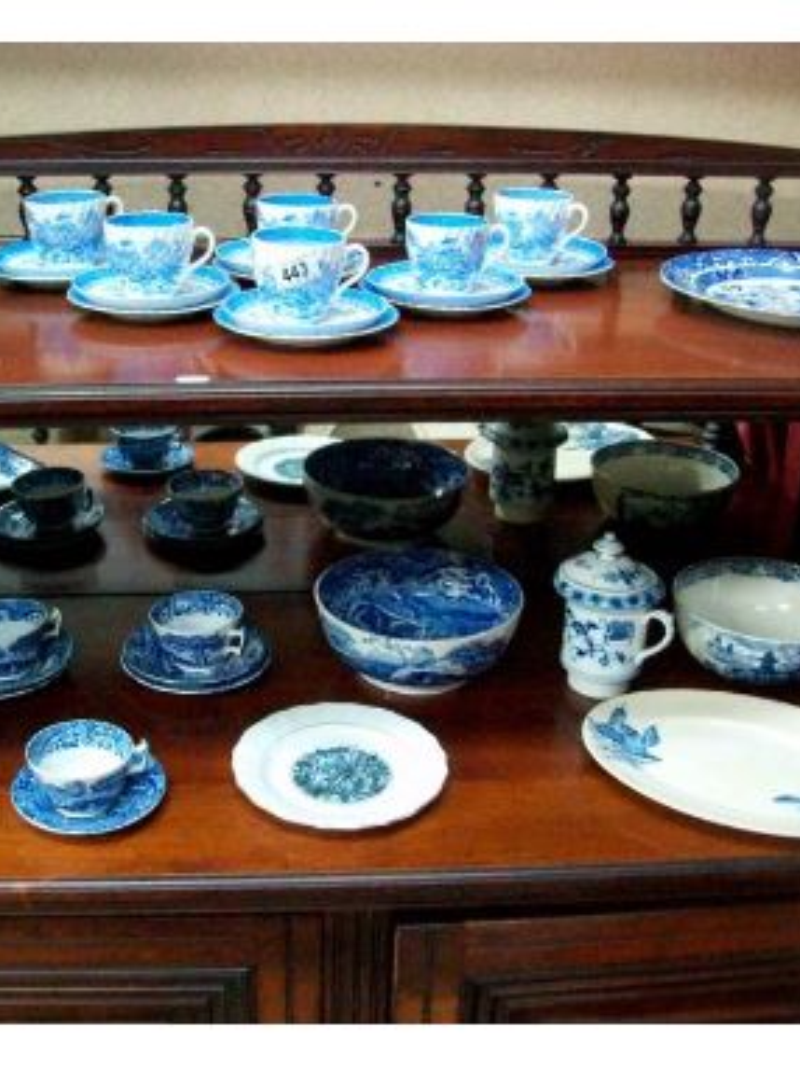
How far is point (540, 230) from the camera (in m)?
0.815
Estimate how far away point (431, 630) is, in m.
0.888
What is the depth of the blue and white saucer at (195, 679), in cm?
87.0
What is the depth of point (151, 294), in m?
0.739
